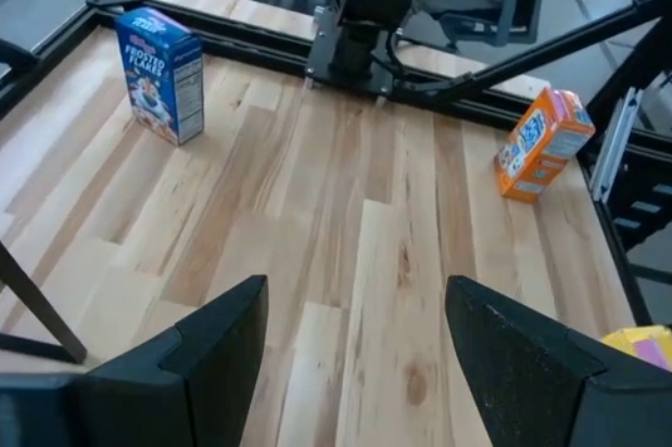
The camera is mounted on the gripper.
Based on the image, is the orange box located at column 553, row 132 less than 20 centimeters across? Answer: Yes
The orange box located at column 553, row 132 stays where it is. Does the blue cereal box located at column 160, row 45 need to be moved left or right to reach it? Answer: Right
For reaching the orange box located at column 553, row 132, does the blue cereal box located at column 160, row 45 go up or down in the picture? Answer: Down
